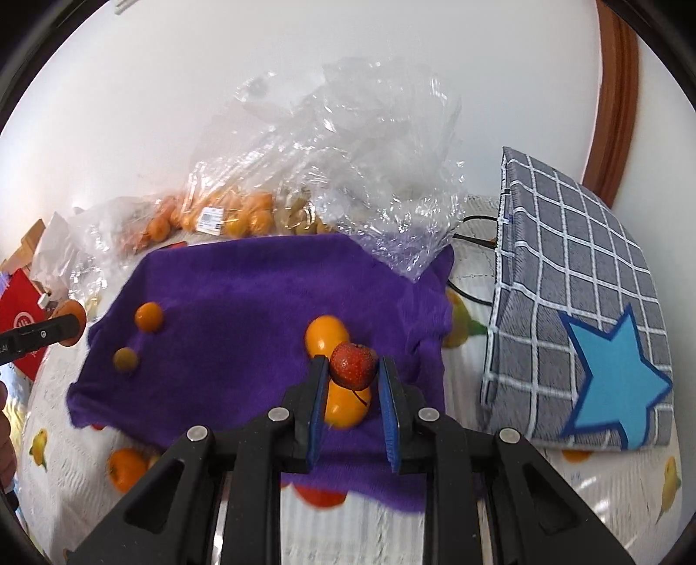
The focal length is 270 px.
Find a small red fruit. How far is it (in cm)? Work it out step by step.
Position in the image: (353, 365)
Edges: (347, 388), (358, 344)
Size in pixels = sqrt((358 - 347)^2 + (388 - 344)^2) = 45 px
Real size ≈ 2.0 cm
Distance from the camera = focal length * real size / size in pixels = 270 * 2.0 / 45 = 12.0 cm
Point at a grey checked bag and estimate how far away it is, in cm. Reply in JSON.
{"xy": [574, 270], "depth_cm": 19.9}
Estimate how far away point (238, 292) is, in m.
0.255
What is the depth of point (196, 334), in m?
0.223
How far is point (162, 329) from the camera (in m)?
0.228
